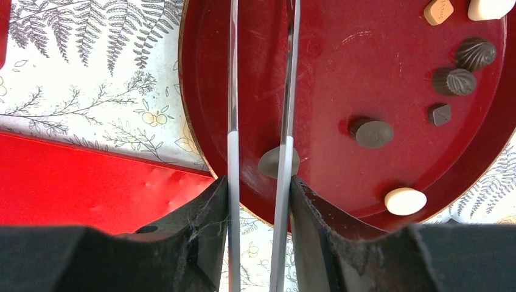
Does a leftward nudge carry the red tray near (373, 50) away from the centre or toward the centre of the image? toward the centre
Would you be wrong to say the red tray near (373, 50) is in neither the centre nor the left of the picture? no
